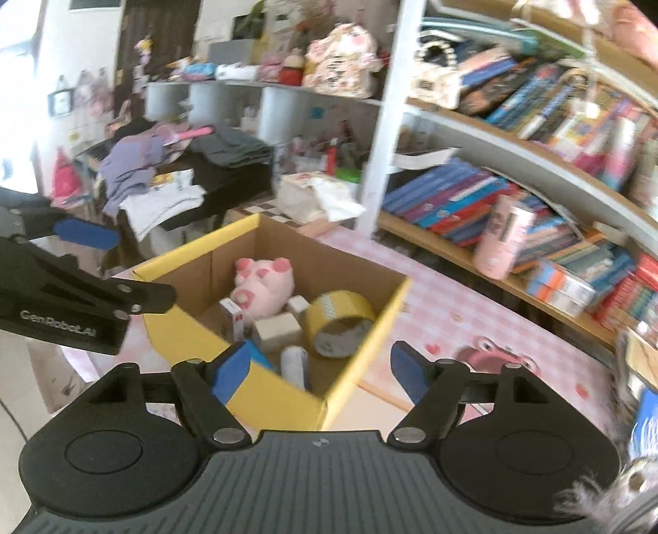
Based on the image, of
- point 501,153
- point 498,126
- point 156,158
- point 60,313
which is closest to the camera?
point 60,313

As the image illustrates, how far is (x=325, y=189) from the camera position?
1.824ft

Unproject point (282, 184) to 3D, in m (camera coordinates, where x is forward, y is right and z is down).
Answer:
(0.578, -0.070, -0.173)

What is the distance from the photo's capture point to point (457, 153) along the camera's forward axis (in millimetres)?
749

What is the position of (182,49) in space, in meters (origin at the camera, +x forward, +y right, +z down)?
(1.201, -0.729, -1.202)

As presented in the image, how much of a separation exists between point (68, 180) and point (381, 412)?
257.3 cm

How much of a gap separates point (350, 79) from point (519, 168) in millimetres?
496

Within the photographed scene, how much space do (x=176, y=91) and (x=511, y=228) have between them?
1.435 metres

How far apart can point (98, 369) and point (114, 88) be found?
2.536m

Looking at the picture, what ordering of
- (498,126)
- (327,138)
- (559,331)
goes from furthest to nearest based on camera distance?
(327,138) → (559,331) → (498,126)

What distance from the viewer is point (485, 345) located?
1.512 feet

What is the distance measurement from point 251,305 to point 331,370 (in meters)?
0.128

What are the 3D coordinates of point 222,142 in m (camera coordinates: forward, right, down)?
(0.854, -0.297, -0.405)

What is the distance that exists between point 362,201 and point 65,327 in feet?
2.152

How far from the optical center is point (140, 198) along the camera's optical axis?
0.638 metres

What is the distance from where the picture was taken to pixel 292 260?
1.449ft

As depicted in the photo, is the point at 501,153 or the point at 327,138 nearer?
the point at 501,153

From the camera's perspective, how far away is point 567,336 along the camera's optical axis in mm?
591

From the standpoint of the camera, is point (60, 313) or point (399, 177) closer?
point (60, 313)

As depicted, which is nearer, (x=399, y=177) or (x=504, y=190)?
(x=504, y=190)

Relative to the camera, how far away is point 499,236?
0.532 meters

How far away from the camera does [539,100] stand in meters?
0.438

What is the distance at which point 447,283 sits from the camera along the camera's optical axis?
23.75 inches
